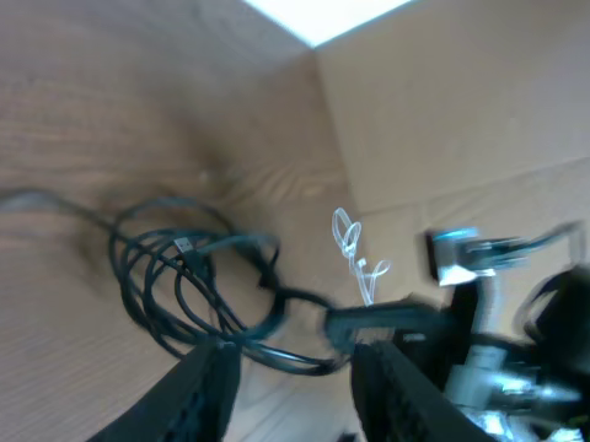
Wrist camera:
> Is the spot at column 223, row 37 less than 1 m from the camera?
yes
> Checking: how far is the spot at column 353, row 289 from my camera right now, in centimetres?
It's 82.2 cm away.
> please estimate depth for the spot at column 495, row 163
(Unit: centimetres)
82.0 cm or so.
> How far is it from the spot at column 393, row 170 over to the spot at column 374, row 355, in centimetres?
The distance is about 86.4 cm.
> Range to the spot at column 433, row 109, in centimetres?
Estimated at 85.9 cm.
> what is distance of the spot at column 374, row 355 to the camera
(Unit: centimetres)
Close to 8.5 cm.
